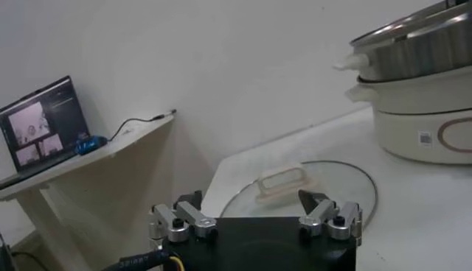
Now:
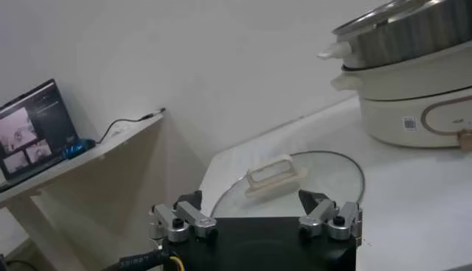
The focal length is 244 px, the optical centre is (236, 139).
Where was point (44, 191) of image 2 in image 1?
[53, 185]
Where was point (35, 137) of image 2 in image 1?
[47, 131]
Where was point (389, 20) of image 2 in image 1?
[408, 35]
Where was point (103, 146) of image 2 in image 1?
[114, 144]
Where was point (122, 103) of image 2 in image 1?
[134, 103]
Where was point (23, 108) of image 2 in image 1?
[39, 103]
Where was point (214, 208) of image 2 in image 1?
[222, 211]
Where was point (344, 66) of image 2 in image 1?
[360, 78]
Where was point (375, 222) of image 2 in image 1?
[388, 235]
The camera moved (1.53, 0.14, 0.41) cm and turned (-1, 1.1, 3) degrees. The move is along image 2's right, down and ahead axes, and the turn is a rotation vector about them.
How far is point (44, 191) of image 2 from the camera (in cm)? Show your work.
Same point in image 1: (53, 185)
Lens distortion: small
With the camera's turn undone = (53, 185) rotated by (1, -1.1, -3) degrees = (49, 191)
Parallax in x = 49 - 44 = 5 px, too small to triangulate
Depth: about 94.9 cm
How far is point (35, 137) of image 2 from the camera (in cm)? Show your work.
Same point in image 1: (47, 131)
Lens distortion: small
With the camera's turn undone = (47, 131) rotated by (1, -1.1, -3) degrees = (39, 137)
Parallax in x = 39 - 35 = 4 px, too small to triangulate
Depth: about 82.6 cm
